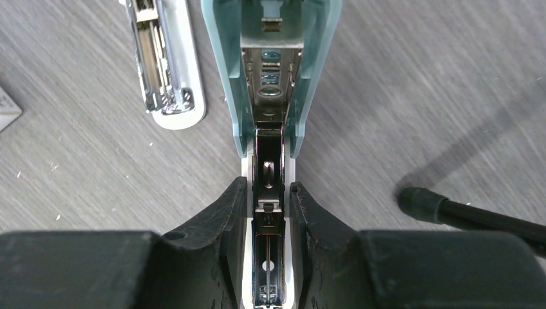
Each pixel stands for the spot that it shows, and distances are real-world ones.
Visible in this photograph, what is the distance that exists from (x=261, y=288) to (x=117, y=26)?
167 mm

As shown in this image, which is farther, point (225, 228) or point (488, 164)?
point (488, 164)

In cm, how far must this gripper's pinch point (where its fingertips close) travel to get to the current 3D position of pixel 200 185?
4.8

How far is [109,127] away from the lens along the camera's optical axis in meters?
0.166

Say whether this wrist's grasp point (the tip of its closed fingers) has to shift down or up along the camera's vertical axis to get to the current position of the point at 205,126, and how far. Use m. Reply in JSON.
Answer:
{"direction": "up", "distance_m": 0.034}

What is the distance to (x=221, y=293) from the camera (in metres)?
0.072

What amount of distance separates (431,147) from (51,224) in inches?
9.53

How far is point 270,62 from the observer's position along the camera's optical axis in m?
0.083

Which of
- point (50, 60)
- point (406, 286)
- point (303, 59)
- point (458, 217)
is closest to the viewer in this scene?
point (406, 286)

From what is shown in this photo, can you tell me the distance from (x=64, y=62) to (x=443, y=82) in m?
0.221

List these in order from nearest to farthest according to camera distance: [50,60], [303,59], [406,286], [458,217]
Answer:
[406,286], [303,59], [458,217], [50,60]

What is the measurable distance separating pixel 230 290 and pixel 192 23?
0.140 metres

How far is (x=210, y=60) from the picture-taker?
159mm

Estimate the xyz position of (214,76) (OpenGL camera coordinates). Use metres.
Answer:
(-0.035, 0.046, -0.161)

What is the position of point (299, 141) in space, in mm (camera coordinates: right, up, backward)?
(11, 6, -124)

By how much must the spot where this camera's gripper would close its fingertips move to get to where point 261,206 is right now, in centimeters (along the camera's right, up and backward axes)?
(-0.3, -0.9, 0.9)

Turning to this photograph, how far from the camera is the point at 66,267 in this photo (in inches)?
1.23

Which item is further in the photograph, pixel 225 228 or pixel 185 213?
pixel 185 213

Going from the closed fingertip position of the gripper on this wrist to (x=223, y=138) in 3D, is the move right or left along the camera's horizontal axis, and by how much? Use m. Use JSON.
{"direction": "left", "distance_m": 0.028}

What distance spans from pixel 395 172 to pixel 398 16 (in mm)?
90

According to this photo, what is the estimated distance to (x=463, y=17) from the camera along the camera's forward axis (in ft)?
0.510

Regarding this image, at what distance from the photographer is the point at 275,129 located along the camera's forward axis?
0.133 m

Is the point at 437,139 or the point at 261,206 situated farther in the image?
the point at 437,139

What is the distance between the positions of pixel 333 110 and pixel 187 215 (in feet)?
0.364

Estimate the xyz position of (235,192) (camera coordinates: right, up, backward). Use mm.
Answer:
(-17, -16, -121)

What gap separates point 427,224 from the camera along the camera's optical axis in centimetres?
17.5

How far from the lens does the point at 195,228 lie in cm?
8.2
